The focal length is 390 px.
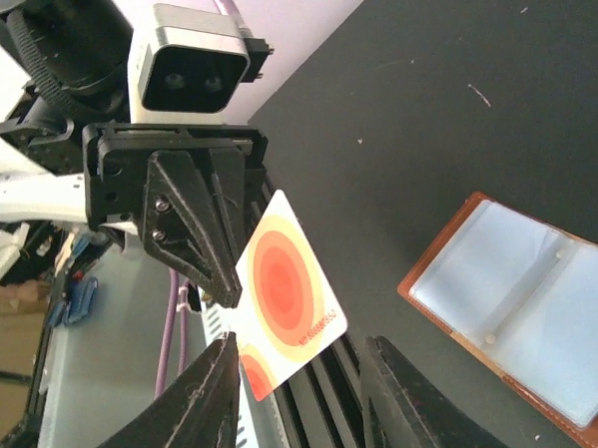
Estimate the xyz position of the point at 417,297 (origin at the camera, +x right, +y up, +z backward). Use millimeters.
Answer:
(93, -58, -308)

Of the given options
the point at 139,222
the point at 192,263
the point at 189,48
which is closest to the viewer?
the point at 189,48

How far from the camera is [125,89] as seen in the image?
24.1 centimetres

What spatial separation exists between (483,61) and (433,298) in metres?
0.25

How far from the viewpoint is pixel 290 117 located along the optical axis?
56.8cm

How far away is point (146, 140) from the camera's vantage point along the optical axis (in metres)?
0.19

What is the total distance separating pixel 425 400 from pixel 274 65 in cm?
69.7

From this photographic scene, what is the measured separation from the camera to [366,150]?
431mm

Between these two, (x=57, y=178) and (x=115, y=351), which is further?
(x=115, y=351)

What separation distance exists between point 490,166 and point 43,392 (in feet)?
2.52

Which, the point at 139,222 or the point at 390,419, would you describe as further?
the point at 139,222

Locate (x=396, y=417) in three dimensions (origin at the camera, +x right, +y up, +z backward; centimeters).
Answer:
(1.7, -3.4, -6.9)

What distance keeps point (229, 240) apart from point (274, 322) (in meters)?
0.05

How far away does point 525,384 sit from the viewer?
0.755 feet

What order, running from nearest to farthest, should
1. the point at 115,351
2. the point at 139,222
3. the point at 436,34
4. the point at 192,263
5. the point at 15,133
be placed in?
the point at 192,263 < the point at 139,222 < the point at 15,133 < the point at 436,34 < the point at 115,351

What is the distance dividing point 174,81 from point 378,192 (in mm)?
263

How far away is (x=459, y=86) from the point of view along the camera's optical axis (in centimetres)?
38.9

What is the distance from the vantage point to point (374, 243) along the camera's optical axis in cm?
36.6

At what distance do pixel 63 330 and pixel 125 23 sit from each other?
68.8 centimetres

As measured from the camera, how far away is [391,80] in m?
0.46

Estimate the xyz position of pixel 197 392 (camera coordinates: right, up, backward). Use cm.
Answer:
(-1.7, -2.9, -6.6)

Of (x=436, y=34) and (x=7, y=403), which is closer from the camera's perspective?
(x=436, y=34)

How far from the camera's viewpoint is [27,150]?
280 millimetres
